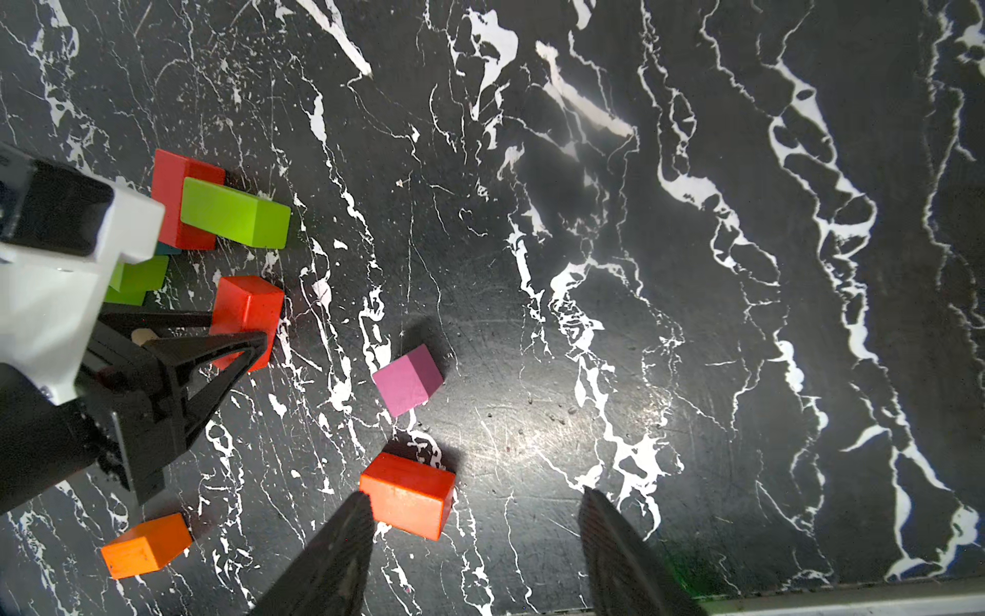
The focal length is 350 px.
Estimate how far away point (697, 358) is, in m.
0.203
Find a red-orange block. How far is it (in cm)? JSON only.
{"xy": [407, 494], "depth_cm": 22.3}
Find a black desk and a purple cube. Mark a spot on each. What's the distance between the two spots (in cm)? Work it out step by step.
Black desk: at (692, 267), depth ≈ 19.8 cm
Purple cube: at (407, 379), depth ≈ 21.3 cm
Offset in the image plane ≈ 17.8 cm
Depth offset = 21.3 - 19.8 = 1.5 cm
Total distance = √(offset in the image plane² + depth offset²) = √(17.8² + 1.5²) = 17.9 cm
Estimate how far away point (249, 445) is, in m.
0.287
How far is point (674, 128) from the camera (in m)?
0.191
